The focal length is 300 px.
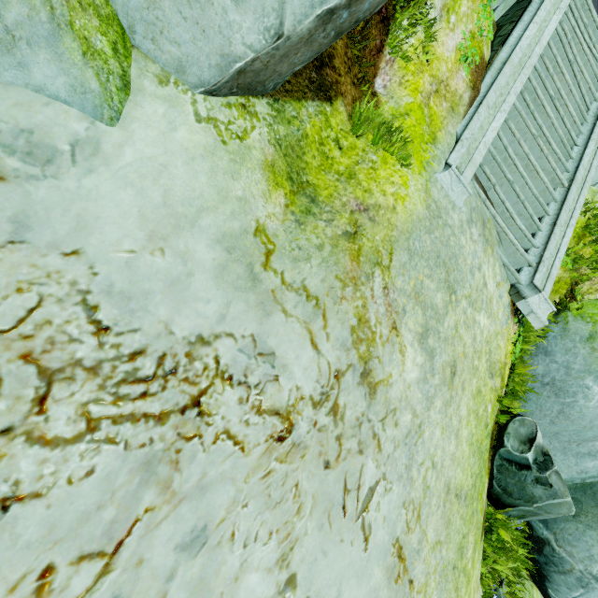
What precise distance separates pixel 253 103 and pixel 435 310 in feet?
8.71

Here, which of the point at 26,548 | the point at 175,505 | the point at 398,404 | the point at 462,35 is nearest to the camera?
the point at 26,548

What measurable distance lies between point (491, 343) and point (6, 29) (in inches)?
218

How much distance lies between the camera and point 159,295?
1.84m

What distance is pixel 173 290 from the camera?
188cm

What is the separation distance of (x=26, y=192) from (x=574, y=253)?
8827 millimetres

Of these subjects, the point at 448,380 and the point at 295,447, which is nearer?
the point at 295,447

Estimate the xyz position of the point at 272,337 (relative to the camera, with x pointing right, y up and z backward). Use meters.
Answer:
(-0.20, -0.29, -2.21)

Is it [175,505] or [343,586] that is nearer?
[175,505]

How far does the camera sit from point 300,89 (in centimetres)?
257

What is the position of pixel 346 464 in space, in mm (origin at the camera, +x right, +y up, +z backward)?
(377, -1325, -2389)

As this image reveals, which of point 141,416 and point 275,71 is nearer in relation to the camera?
point 141,416

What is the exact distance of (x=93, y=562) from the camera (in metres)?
1.57

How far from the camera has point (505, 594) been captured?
5.28 m

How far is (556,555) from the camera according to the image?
5898 mm

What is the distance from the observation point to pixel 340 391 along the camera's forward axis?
2439mm

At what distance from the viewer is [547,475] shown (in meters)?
3.91

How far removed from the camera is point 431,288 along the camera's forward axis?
327cm

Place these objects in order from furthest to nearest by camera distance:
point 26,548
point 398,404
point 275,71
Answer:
point 398,404 > point 275,71 > point 26,548

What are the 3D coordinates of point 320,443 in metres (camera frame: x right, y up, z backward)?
(0.17, -1.11, -2.30)

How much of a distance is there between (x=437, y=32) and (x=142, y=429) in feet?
18.6

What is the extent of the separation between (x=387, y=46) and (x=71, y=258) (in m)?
4.22

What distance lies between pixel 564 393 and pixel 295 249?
682cm
